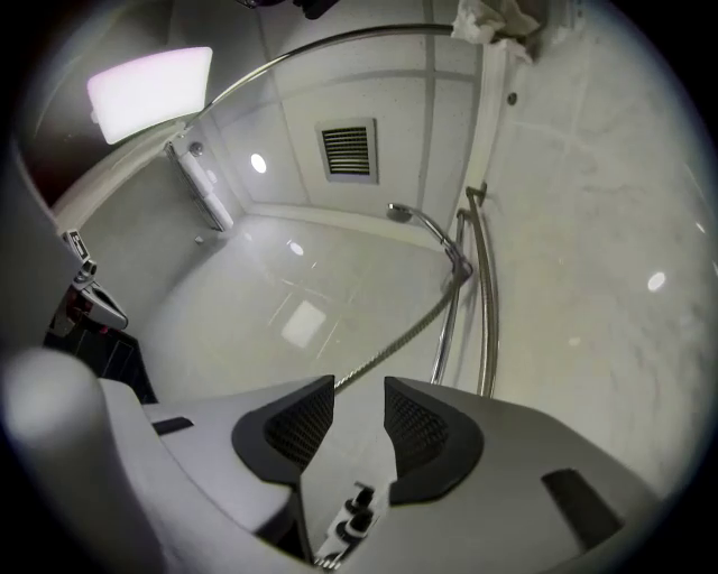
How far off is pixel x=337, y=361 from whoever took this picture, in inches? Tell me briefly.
That's 19.5 inches.

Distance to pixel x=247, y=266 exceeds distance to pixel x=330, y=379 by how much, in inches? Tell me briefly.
Pixel x=247, y=266 is farther by 26.8 inches.

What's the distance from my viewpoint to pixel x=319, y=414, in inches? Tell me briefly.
About 3.2 inches from the camera.

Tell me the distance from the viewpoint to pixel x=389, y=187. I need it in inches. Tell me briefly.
The depth is 25.4 inches.

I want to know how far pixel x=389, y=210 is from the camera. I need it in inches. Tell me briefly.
I'd say 18.1 inches.

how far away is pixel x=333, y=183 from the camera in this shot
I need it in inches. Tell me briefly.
Pixel x=333, y=183 sits about 28.7 inches away.

